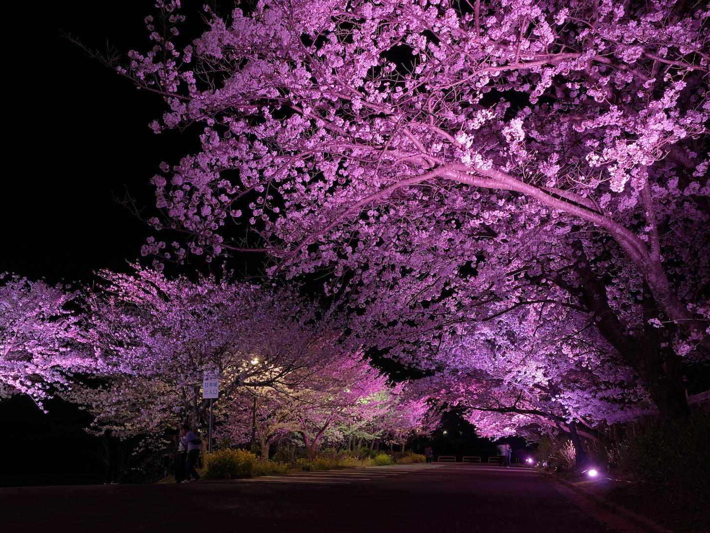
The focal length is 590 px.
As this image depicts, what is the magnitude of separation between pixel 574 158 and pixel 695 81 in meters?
3.01

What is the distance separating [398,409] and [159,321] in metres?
24.8

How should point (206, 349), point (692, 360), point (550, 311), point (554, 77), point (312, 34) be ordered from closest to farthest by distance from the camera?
1. point (312, 34)
2. point (554, 77)
3. point (692, 360)
4. point (550, 311)
5. point (206, 349)

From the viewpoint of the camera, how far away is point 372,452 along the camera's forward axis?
1609 inches

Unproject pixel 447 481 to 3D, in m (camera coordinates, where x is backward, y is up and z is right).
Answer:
(-20.06, -7.34, 3.16)

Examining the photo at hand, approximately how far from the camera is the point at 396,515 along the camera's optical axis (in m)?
8.94

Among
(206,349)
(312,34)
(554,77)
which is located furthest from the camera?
(206,349)

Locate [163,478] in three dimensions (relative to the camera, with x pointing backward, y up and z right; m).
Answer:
(-21.49, -7.77, -7.01)

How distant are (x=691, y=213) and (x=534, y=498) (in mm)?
7158

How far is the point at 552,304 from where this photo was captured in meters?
17.1

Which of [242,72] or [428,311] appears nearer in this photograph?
[242,72]

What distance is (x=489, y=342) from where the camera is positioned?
25964 millimetres

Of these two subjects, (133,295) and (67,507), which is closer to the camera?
(67,507)

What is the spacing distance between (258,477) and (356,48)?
14.0 meters

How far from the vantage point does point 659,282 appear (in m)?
8.93

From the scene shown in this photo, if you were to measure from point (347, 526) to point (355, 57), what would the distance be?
6.26 metres

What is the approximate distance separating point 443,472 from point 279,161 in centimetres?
2483

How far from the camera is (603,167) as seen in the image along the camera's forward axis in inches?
442

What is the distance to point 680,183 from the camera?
10979 millimetres

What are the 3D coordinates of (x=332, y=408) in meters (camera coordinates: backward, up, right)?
(-27.45, -6.63, -1.07)

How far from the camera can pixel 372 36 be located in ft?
27.4

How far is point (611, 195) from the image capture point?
1127 centimetres

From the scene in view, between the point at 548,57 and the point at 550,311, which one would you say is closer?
the point at 548,57
